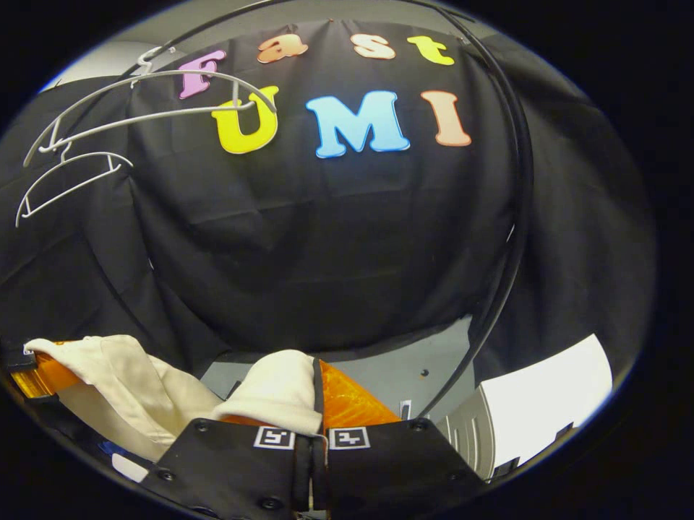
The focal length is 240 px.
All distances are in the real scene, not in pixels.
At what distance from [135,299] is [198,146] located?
0.812 metres

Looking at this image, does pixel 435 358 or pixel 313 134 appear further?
pixel 435 358

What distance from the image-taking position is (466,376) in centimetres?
88.9

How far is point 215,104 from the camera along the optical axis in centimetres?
62.2

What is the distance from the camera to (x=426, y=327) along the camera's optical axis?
1157 millimetres

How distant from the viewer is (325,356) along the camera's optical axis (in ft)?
3.597

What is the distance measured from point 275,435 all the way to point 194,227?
3.137ft

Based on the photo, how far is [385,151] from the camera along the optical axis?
29.97 inches

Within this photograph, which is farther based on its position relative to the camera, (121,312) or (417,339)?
(417,339)

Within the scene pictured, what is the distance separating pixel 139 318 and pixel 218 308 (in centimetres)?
40.9

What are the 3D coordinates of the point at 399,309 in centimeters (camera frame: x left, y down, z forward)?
(-25.6, 26.5, 106.6)

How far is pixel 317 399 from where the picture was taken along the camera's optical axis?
90 mm

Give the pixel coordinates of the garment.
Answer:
(136, 379)

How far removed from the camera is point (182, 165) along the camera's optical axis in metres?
0.701

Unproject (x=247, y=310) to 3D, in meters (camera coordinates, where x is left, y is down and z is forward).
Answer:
(0.443, 0.259, 0.949)

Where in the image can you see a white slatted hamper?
(536, 408)

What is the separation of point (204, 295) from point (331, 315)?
23.44 inches

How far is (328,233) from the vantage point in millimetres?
875
